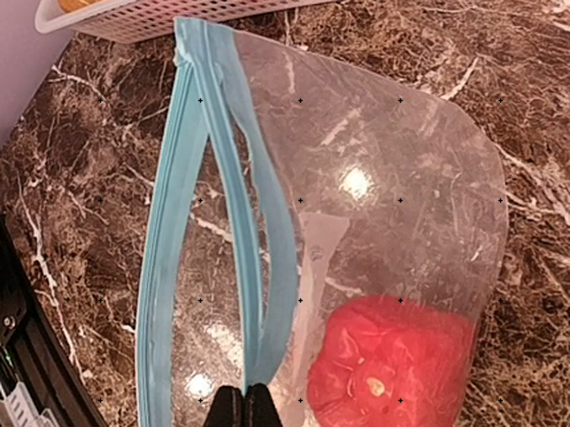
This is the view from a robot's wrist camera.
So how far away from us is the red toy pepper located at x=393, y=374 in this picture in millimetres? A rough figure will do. 182 millimetres.
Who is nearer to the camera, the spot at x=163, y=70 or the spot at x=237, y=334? The spot at x=237, y=334.
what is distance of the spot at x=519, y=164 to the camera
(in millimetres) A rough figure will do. 258 millimetres.
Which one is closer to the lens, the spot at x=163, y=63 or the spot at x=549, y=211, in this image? The spot at x=549, y=211.
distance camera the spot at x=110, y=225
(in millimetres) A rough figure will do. 403 millimetres.
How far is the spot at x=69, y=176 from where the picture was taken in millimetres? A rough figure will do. 451 millimetres.
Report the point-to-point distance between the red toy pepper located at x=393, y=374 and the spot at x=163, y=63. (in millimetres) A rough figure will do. 368 millimetres.
